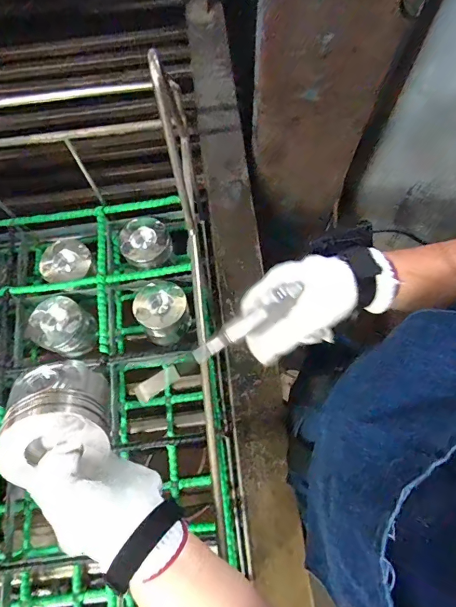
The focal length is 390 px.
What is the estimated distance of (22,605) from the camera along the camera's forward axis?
57.3 cm

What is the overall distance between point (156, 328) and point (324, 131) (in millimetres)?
513

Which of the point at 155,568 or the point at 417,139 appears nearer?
the point at 155,568

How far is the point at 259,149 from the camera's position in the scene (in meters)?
0.813

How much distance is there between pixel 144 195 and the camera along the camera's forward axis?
830mm

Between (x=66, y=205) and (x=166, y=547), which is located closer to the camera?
(x=166, y=547)

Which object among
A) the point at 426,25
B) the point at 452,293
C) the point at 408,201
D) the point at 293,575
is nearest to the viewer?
the point at 452,293

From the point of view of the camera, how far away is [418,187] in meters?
1.002

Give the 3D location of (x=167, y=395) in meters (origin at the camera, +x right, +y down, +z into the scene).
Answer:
(-0.102, 0.156, 0.664)

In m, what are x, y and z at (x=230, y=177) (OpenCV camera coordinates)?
(0.005, -0.248, 0.769)

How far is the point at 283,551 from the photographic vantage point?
56.2cm

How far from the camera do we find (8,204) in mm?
805

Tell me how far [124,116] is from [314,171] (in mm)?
425

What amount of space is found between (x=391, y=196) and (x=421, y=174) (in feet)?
0.320

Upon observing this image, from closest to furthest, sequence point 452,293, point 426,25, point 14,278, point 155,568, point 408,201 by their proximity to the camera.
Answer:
point 155,568 < point 452,293 < point 426,25 < point 14,278 < point 408,201

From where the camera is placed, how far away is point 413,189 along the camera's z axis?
1.018 metres

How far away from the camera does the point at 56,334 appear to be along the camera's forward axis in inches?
25.17

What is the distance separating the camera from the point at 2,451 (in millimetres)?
312

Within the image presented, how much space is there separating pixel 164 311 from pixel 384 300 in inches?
14.80

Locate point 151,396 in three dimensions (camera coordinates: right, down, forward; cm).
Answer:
(-13.0, 15.9, 66.8)

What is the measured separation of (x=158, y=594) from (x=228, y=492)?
321 millimetres

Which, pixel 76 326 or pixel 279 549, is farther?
pixel 76 326

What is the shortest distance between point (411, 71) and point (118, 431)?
82.5 cm
